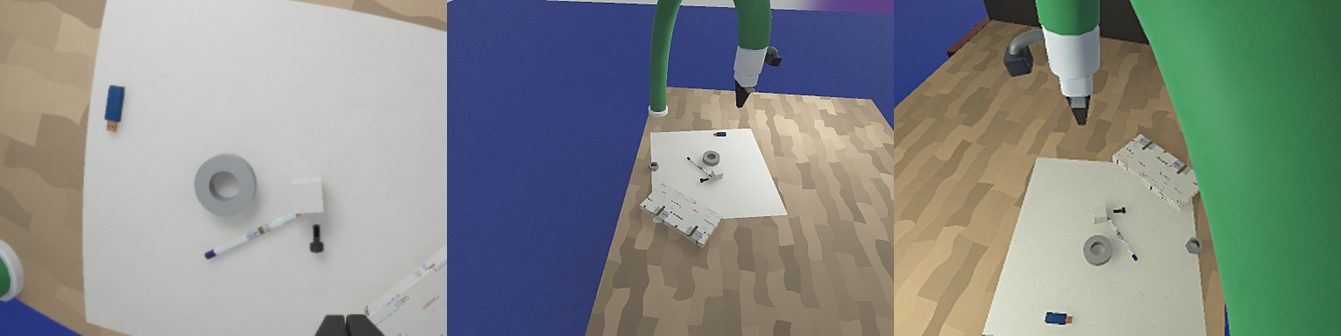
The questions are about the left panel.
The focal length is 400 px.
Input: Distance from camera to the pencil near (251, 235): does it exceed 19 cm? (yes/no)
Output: Yes.
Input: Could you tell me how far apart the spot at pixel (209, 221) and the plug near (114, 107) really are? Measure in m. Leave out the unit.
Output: 0.166
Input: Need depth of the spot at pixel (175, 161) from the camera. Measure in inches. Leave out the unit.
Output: 17.3
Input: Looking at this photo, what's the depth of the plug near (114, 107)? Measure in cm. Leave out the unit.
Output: 43.5
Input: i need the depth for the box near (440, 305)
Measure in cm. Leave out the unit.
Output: 37.3
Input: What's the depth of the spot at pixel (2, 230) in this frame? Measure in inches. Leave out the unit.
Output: 20.3
